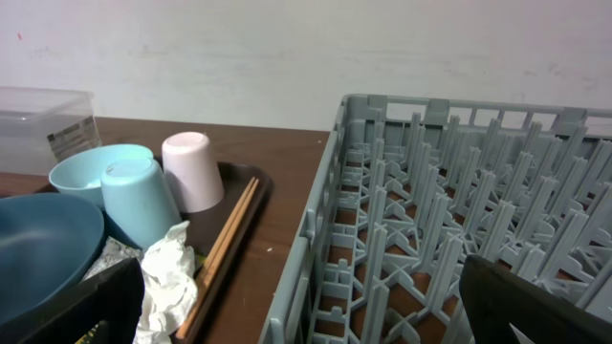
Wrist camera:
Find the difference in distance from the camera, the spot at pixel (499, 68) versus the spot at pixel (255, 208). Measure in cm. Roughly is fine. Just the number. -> 13
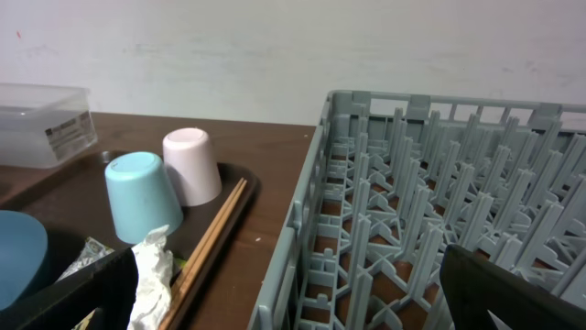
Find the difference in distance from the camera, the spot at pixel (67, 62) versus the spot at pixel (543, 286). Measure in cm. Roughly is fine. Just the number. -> 36
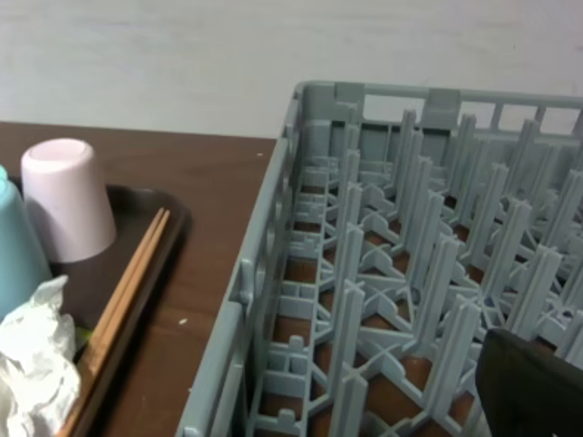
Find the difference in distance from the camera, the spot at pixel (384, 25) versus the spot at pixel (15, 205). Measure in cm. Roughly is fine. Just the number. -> 25
